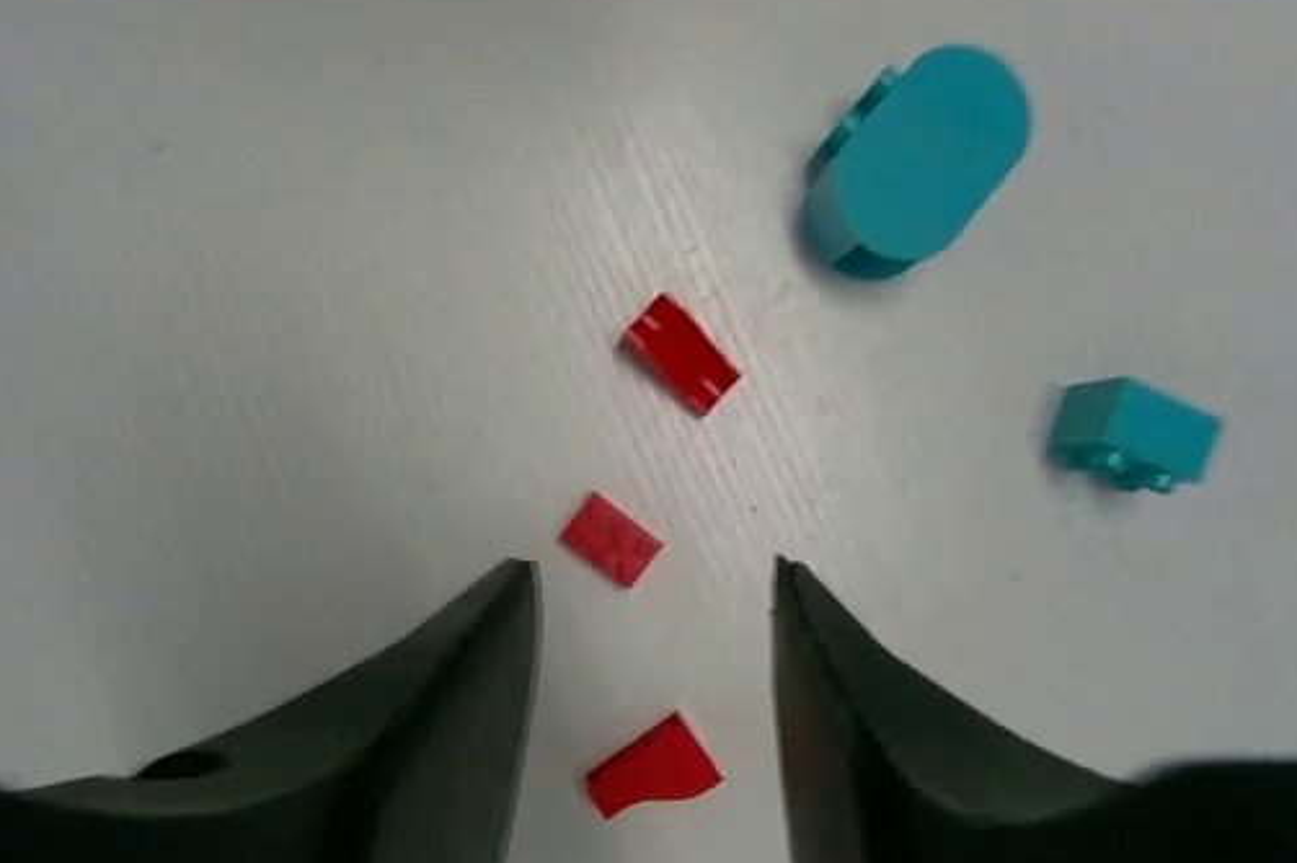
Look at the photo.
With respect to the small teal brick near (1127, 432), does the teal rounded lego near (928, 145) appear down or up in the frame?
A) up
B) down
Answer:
A
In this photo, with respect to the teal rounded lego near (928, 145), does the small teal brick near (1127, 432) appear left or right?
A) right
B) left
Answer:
A
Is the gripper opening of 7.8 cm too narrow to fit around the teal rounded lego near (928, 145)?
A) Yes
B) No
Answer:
B
